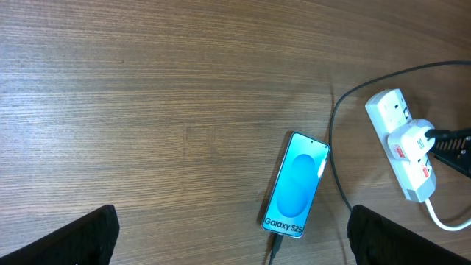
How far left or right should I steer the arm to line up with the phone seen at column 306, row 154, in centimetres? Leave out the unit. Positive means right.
10.4

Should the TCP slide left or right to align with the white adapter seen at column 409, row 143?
right

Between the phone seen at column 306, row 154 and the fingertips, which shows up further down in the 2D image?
the fingertips

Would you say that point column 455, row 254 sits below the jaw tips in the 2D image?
yes

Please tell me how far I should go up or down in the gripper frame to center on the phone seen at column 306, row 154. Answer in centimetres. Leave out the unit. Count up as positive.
-11.0

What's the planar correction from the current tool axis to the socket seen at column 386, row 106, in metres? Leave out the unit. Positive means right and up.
0.239, -0.054

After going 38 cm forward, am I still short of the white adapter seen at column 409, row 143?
no

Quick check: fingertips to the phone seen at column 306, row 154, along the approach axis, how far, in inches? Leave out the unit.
9.1

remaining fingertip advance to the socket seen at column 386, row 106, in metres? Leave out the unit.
0.286

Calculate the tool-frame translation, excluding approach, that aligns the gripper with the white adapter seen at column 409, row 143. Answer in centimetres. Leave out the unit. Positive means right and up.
26.3, -10.0

